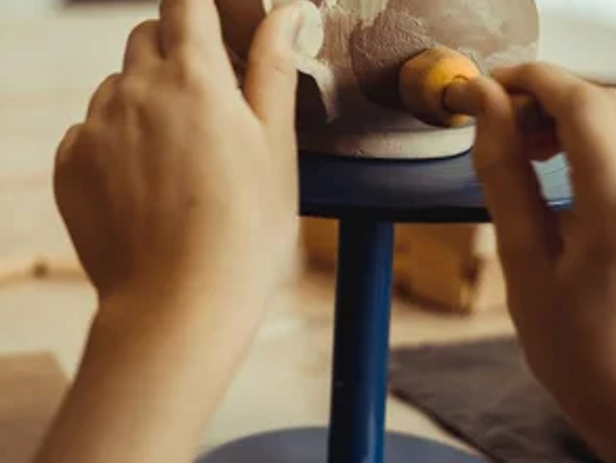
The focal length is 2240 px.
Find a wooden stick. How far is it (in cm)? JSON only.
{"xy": [11, 272], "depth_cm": 116.9}
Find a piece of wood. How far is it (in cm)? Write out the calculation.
Position in the image: (427, 262)
Edge pixels: (301, 236), (501, 278)
Span in pixels = √((501 - 301)² + (278 - 236)²) = 204 px
Actual span ≈ 10.2 cm
Depth = focal length × actual span / span in pixels = 2240 × 10.2 / 204 = 112.0 cm
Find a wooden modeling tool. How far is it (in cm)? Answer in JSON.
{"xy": [459, 97], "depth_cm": 86.8}
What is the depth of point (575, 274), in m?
0.83
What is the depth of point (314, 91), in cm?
89.1
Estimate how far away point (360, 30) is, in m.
0.90
